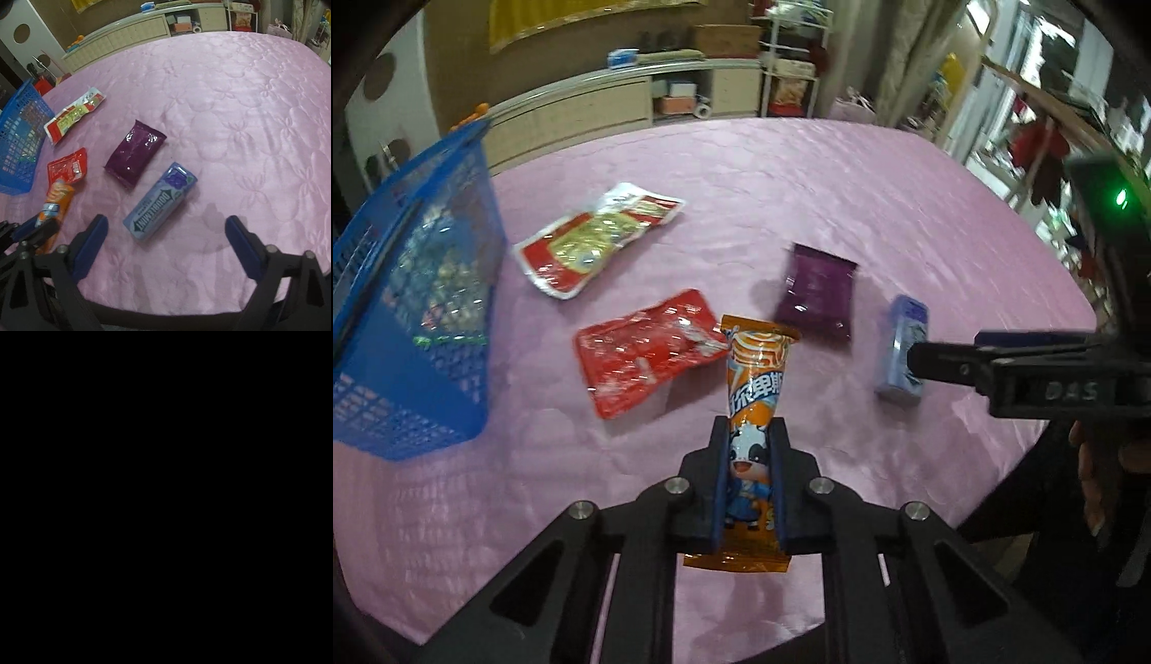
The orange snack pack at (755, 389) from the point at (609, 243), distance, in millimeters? Approximately 169 mm.
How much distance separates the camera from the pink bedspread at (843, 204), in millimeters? Approximately 284 mm.
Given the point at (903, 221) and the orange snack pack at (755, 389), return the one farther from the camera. The point at (903, 221).
